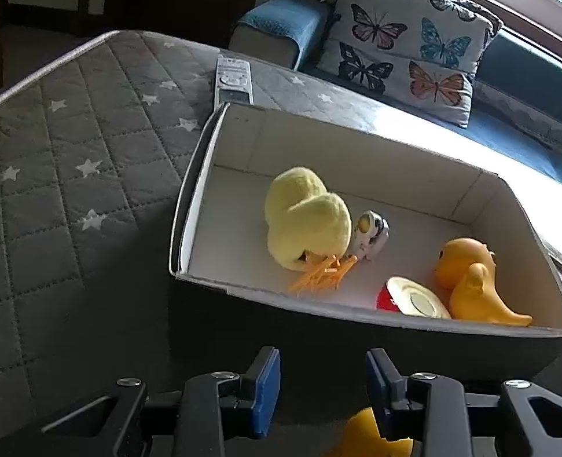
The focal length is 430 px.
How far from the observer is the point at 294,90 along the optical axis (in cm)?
55.5

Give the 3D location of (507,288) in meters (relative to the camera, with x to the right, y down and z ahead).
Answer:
(0.198, 0.052, 0.338)

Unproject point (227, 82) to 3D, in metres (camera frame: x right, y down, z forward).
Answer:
(-0.066, -0.174, 0.492)

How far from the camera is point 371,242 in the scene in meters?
0.322

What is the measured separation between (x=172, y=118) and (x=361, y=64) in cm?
120.2

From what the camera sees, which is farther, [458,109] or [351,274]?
[458,109]

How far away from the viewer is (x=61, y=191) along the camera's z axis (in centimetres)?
32.7

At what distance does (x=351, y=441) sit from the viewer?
17.5 cm

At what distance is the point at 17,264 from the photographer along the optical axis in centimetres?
26.6

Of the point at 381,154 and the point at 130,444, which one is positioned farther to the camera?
the point at 381,154

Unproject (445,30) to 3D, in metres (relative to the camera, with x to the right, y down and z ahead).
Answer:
(0.596, -0.751, 1.403)

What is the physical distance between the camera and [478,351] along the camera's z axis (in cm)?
24.2

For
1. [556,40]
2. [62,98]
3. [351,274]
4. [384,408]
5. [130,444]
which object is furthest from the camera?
[556,40]

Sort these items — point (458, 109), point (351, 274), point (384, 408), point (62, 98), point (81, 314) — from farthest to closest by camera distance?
point (458, 109) → point (62, 98) → point (351, 274) → point (81, 314) → point (384, 408)

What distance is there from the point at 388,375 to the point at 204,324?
5.22 inches

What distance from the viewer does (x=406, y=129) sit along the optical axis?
0.558 m

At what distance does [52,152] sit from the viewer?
14.18 inches

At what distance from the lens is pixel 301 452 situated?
8.72 inches

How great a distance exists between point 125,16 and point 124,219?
226.9cm

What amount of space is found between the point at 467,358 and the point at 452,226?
0.601ft

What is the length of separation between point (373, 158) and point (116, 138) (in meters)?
0.243

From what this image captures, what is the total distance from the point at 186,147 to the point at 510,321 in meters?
0.323

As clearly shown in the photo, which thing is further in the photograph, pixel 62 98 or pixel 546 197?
pixel 546 197
